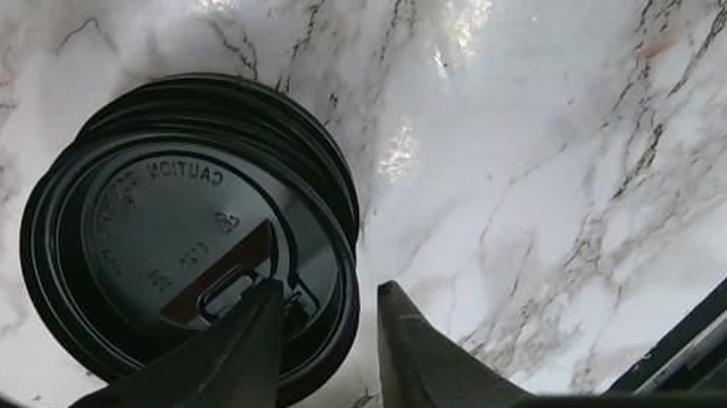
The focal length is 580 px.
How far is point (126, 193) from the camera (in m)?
0.157
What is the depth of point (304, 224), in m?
0.160
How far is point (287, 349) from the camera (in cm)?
18.0
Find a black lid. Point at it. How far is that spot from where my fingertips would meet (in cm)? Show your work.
Where the fingertips would meet: pixel (329, 291), depth ≈ 14.9 cm
Black lid: pixel (204, 187), depth ≈ 15.5 cm
Ahead = object depth - fingertip depth = 15.5 - 14.9 = 0.6 cm
Right of the fingertips ≈ -3.4 cm
Down from the fingertips ≈ -2.7 cm
Straight-line distance = √(ahead² + right² + down²) = √(0.6² + (-3.4)² + (-2.7)²) = 4.4 cm
